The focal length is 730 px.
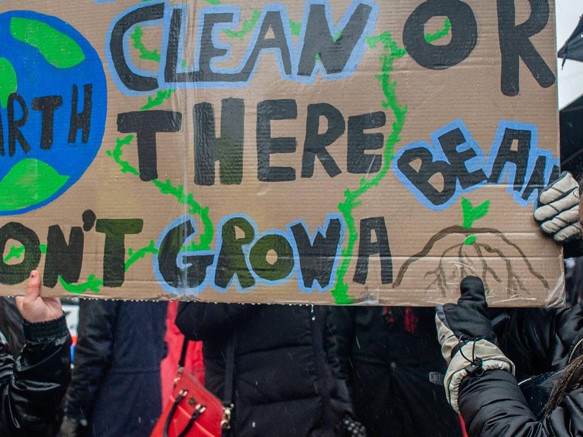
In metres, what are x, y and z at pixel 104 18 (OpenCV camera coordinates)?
(-0.58, -0.62, 2.21)

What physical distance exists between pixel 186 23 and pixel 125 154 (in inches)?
17.1

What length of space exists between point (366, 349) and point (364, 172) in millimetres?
2143

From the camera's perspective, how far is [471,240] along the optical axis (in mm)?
2016

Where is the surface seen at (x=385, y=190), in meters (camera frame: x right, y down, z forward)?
(0.26, -0.08, 2.06)

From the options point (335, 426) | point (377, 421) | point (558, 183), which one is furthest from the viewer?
point (377, 421)

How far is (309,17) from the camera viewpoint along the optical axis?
83.9 inches

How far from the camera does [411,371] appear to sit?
3.91 metres

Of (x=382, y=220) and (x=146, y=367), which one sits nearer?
(x=382, y=220)

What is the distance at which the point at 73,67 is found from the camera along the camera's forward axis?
7.29 ft

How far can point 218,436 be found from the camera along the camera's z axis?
3.00m

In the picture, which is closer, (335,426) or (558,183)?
(558,183)

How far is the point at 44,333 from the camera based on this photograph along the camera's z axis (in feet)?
6.63

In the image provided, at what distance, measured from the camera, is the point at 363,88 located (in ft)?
6.87

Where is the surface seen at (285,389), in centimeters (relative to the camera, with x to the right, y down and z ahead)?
(-3, 70, 303)

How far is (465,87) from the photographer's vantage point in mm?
2049

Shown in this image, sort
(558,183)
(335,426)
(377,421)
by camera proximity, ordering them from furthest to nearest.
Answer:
1. (377,421)
2. (335,426)
3. (558,183)

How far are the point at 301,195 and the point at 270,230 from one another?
13cm

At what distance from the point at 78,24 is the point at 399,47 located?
98 cm

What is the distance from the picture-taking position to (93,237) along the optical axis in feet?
7.03

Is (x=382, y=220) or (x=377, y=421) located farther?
(x=377, y=421)

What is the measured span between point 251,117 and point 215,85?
148mm

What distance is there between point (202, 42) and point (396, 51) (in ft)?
1.86
